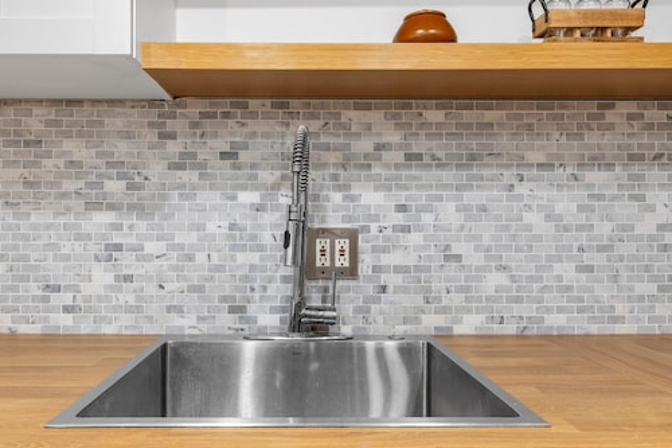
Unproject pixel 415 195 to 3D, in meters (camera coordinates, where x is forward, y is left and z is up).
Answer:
(1.48, -0.19, 0.07)

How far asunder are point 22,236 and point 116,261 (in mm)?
236

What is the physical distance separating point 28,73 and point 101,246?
1.42 ft

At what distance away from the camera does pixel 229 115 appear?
146cm

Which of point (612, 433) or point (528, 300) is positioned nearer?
point (612, 433)

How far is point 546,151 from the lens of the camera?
1502 mm

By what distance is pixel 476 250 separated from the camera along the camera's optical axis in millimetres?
1489

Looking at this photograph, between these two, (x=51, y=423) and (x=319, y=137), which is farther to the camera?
(x=319, y=137)

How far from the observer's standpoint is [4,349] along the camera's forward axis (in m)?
1.27

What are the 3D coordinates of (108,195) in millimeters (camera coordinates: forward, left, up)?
(1448, 549, 68)

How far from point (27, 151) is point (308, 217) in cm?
70

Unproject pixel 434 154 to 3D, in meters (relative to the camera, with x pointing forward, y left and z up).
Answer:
(1.49, -0.24, 0.17)

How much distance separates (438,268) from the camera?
149 centimetres

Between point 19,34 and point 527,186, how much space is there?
1.14 meters

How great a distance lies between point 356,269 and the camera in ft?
4.83

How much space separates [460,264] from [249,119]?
62cm

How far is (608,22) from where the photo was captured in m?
1.27

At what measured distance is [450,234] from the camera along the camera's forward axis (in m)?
1.49

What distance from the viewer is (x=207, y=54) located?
1170mm

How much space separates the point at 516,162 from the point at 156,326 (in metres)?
0.95

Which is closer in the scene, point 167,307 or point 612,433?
point 612,433
